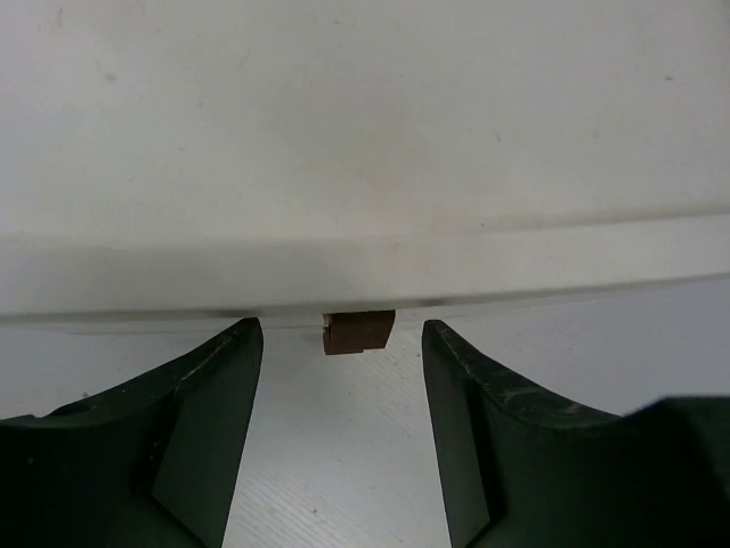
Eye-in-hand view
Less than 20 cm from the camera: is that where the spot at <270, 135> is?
yes
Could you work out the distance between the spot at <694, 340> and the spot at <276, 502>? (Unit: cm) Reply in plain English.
Straight-line distance, the spot at <694, 340> to the spot at <276, 502>: 36.7 cm.
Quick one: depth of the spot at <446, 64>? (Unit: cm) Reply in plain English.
The camera sees the spot at <446, 64> at a depth of 12.3 cm.
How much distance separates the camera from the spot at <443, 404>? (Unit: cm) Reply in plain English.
The z-distance from the camera to the spot at <443, 404> is 11.3 cm.
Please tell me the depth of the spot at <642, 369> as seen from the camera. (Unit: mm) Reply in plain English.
From the lens, the spot at <642, 369> is about 368 mm away.
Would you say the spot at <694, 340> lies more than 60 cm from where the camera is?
no
